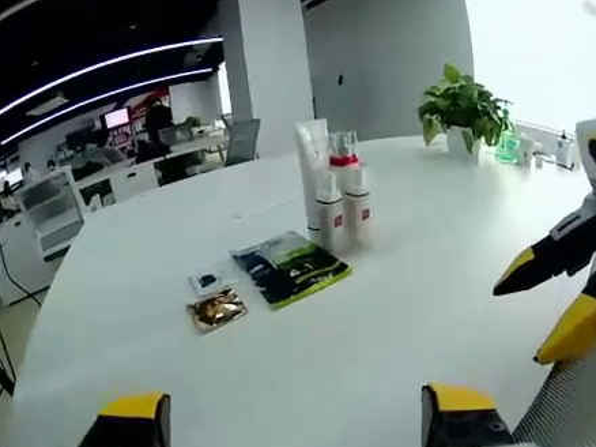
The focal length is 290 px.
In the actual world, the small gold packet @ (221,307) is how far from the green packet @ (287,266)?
0.106 m.

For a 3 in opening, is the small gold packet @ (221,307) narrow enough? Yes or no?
Yes.

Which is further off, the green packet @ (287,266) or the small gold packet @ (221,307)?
The green packet.

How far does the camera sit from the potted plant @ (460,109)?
0.813 m.

